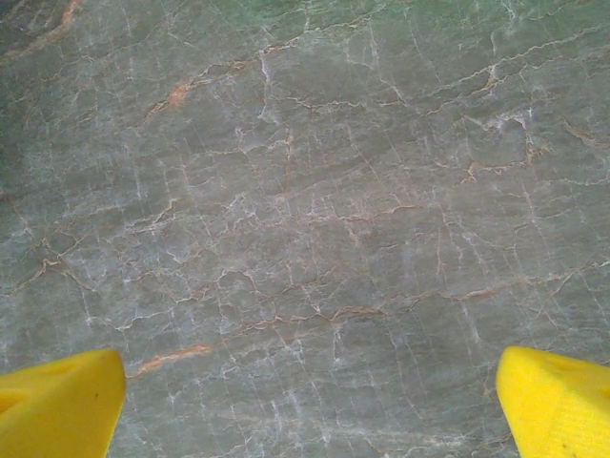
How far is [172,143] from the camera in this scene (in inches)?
9.76

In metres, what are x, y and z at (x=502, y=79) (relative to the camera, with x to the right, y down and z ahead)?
(0.110, -0.083, 0.210)

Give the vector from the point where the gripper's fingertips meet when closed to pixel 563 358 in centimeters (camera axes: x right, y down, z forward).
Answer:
(5.8, -0.5, -0.9)

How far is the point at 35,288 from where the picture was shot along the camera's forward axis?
262 mm

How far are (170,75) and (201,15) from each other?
0.150 ft

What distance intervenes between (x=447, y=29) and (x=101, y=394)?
9.49 inches

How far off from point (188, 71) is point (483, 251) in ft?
0.71

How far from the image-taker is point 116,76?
260 mm

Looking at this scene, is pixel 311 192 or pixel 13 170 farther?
pixel 13 170

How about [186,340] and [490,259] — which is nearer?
[490,259]

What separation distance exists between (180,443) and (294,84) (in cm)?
23.8

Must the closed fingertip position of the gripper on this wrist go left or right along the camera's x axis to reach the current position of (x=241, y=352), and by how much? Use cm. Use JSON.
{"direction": "left", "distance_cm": 4.2}

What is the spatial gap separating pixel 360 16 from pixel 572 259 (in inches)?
7.29

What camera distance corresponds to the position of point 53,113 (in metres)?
0.27

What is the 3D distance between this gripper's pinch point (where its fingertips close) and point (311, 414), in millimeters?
147

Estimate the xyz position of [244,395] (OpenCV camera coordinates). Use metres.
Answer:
(-0.040, 0.104, 0.228)

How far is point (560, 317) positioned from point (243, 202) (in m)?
0.19

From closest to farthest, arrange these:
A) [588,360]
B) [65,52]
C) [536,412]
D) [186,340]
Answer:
1. [536,412]
2. [588,360]
3. [186,340]
4. [65,52]

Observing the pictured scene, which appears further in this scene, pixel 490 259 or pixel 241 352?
pixel 241 352

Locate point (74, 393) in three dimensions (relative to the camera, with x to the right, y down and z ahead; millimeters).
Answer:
(-48, 34, 76)

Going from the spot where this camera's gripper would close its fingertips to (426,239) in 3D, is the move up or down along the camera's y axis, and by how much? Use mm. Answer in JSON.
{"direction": "up", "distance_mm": 28}

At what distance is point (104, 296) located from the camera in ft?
0.82

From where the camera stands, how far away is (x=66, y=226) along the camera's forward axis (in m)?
0.26

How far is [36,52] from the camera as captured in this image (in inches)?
10.81

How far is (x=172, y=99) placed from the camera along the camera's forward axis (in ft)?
0.82

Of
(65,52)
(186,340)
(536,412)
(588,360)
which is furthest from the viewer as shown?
(65,52)

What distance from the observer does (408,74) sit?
22.0 cm
